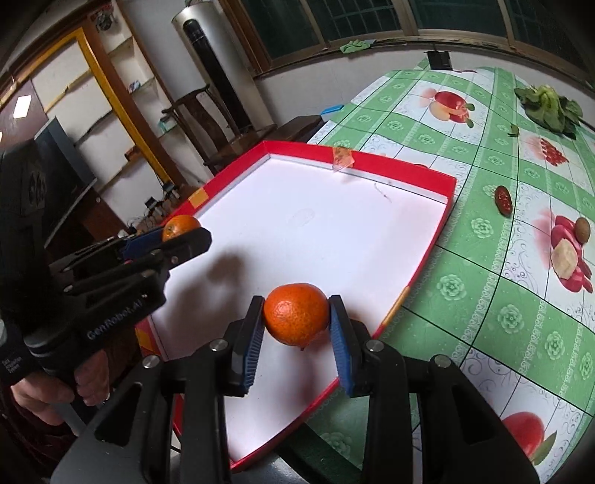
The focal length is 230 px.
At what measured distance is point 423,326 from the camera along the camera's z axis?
119 millimetres

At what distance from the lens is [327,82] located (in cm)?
128.7

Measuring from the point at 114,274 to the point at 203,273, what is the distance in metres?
0.112

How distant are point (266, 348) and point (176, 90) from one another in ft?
6.556

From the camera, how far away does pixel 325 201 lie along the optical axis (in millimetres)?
214

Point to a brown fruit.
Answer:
(583, 229)

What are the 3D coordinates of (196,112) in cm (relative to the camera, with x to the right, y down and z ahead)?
(-67.8, -91.8, 128.2)

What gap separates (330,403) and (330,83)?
169.8 cm

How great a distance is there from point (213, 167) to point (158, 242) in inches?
58.66

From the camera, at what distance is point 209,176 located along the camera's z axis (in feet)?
6.239

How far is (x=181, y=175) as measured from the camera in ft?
5.506

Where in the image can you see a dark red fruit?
(504, 200)

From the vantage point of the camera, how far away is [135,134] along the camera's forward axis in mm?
1293

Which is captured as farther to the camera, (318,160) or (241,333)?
(318,160)

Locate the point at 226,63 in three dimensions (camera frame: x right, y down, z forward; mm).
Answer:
(-509, -1351, 1243)

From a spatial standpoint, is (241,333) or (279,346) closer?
(241,333)

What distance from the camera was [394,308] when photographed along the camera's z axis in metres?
0.102

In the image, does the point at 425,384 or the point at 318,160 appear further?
the point at 318,160

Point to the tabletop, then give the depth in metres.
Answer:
(483, 298), 0.110 metres

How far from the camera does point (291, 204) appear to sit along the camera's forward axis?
228 mm
